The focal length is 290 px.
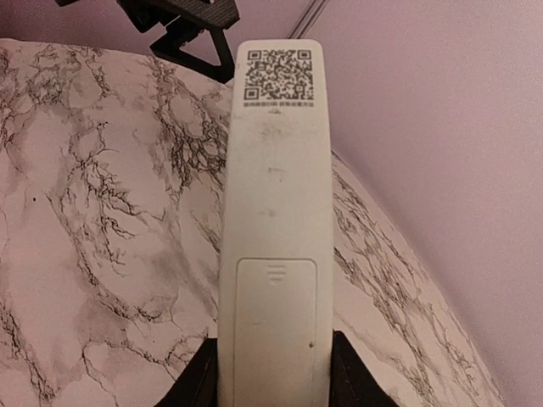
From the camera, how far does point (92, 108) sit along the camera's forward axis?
32.1 centimetres

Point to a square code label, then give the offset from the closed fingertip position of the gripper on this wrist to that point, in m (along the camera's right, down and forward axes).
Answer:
(281, 78), offset (0.004, -0.096, 0.007)

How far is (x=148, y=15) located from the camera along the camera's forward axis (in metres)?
0.186

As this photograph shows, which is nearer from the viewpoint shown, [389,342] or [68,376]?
[68,376]

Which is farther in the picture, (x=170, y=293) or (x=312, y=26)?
(x=312, y=26)

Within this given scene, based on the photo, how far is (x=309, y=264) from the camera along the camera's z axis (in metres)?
0.084

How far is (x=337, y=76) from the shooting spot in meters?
0.665

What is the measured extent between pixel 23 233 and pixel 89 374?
0.123 meters

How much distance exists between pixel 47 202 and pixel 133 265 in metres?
0.100

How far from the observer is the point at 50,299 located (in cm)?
16.4

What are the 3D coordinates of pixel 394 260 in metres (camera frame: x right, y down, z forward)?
(0.218, 0.100, 0.455)

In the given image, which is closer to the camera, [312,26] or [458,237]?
[458,237]

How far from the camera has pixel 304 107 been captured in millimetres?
98

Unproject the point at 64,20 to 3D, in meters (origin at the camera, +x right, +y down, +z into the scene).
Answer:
(-0.385, -0.348, 0.396)

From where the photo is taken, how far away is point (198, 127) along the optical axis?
0.418 metres

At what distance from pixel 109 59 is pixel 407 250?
65.0 cm

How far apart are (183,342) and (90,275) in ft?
0.294

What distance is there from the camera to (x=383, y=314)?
34.7 centimetres

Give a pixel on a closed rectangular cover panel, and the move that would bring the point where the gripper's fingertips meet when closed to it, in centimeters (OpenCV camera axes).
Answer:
[274, 331], offset (0.1, -1.3, -1.4)
